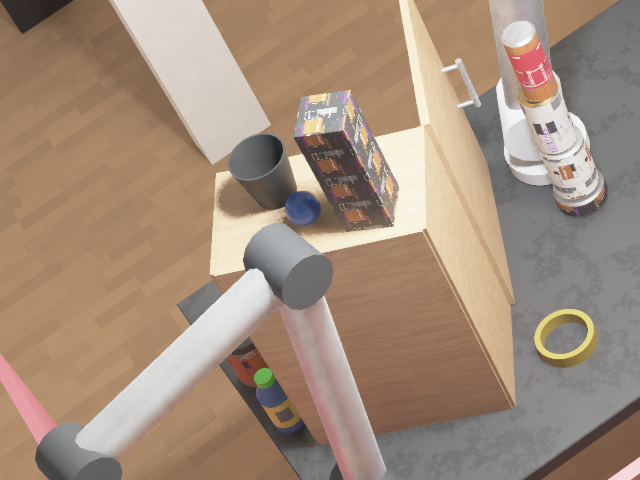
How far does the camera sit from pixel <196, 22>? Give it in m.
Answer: 4.83m
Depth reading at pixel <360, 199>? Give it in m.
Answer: 2.98m
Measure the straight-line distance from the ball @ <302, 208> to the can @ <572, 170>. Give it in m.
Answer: 0.58m
